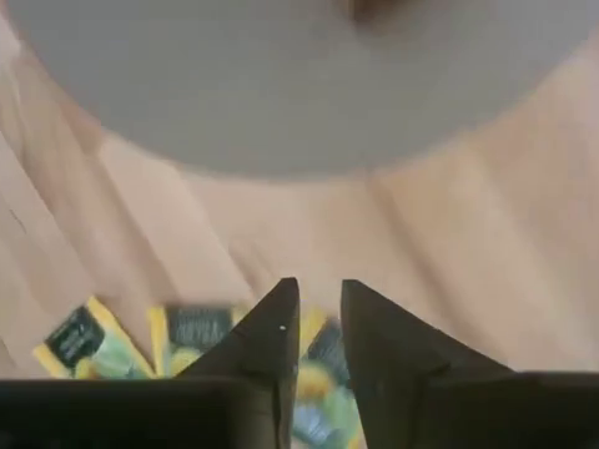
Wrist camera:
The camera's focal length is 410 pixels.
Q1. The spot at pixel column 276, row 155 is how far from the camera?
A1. Approximately 22.2 cm.

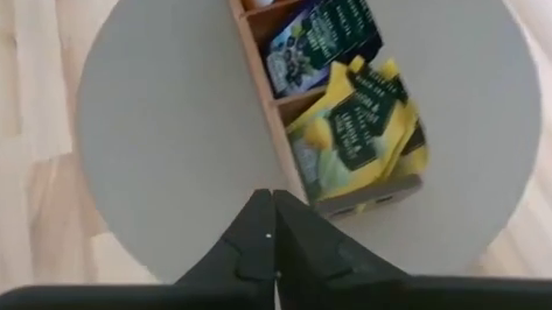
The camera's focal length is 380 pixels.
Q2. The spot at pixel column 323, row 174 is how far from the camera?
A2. Approximately 25.3 cm.

